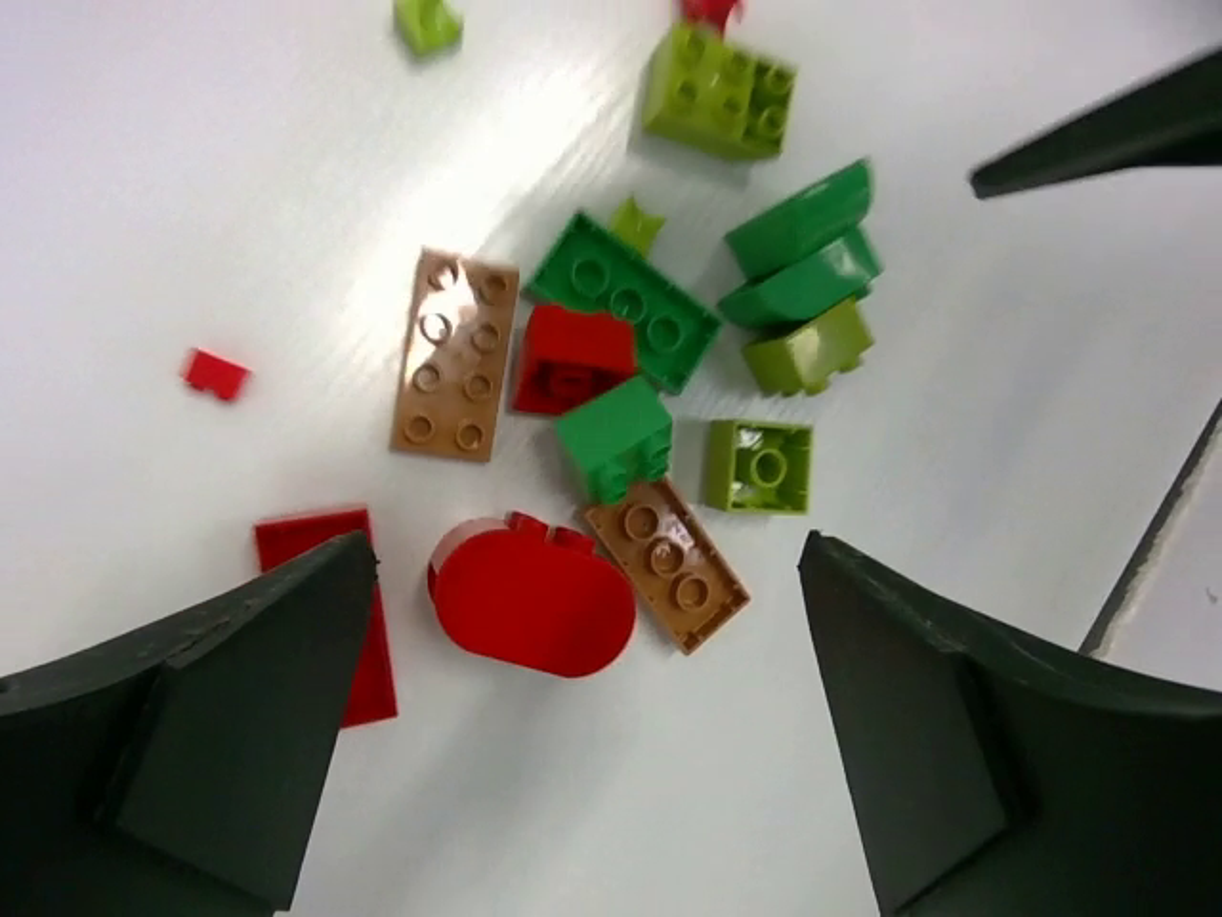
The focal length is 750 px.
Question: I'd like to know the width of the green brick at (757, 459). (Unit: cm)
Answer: 3.6 centimeters

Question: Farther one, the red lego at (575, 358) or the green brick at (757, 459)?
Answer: the green brick

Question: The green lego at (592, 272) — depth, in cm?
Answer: 25.1 centimeters

